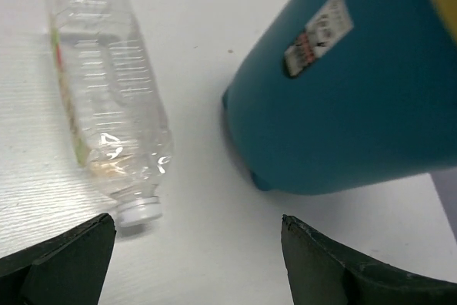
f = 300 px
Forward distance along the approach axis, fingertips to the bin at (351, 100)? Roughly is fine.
Roughly 4 inches.
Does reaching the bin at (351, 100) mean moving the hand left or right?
Right, judging by the image.
